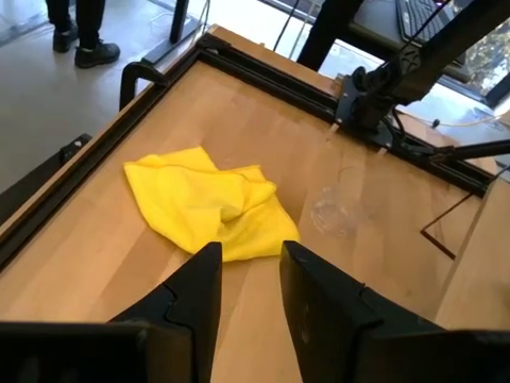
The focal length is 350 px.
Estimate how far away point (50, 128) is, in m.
1.588
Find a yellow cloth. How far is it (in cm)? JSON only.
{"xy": [205, 203], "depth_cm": 43.6}
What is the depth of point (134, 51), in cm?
208.4
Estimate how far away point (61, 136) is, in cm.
157.5
